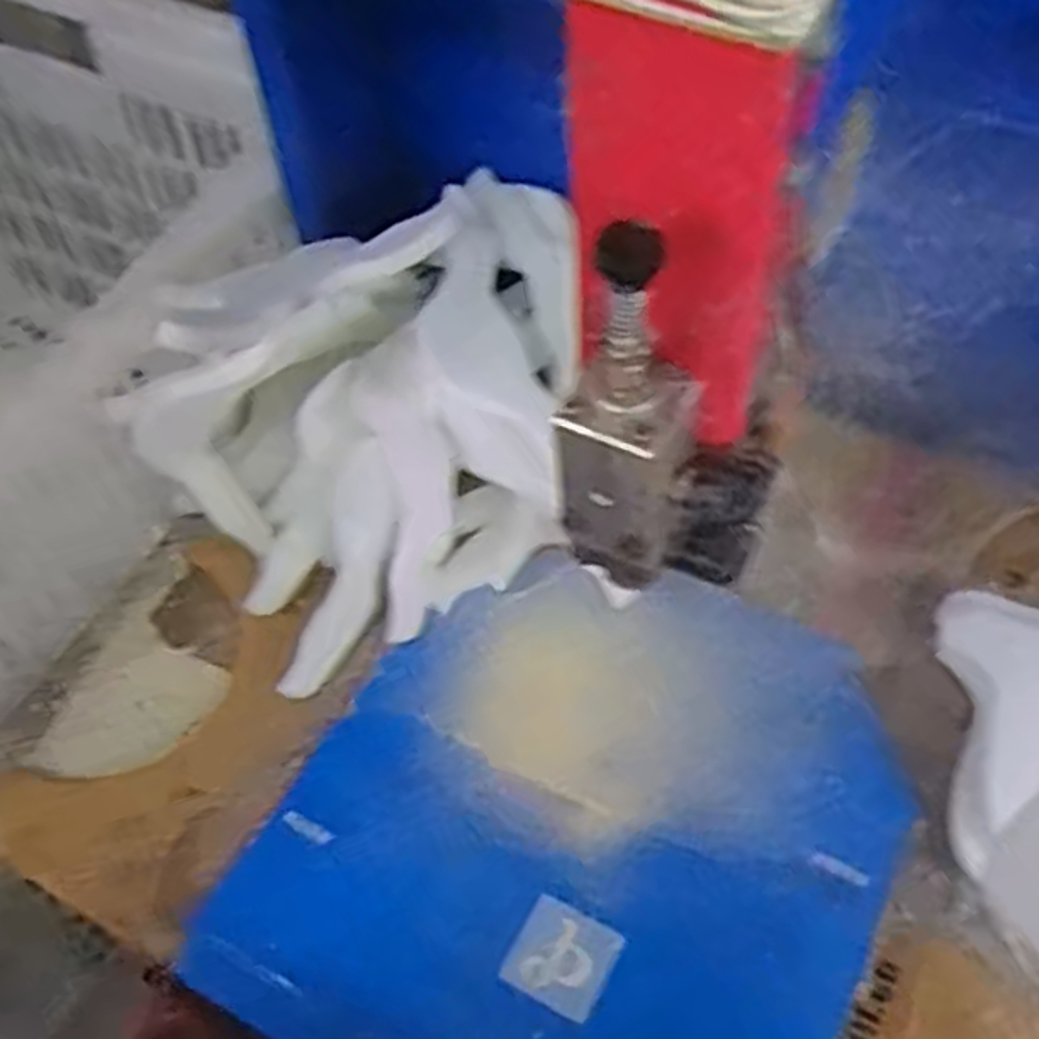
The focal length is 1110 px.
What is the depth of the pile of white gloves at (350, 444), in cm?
65.5
